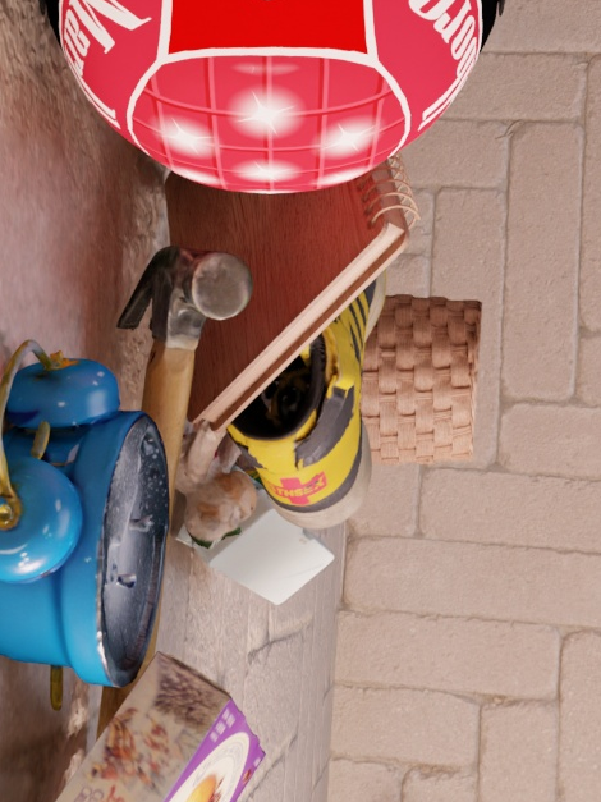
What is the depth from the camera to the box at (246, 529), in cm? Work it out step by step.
Edge pixels: (188, 494), (297, 592)
True size parallel to the image plane ≈ 11.2 cm
Apparent size = √((297 − 188)² + (592 − 494)²) = 147 px
Focal length ≈ 1170 px
Distance = focal length × true size ÷ apparent size = 1170 × 11.2 ÷ 147 = 89.1 cm
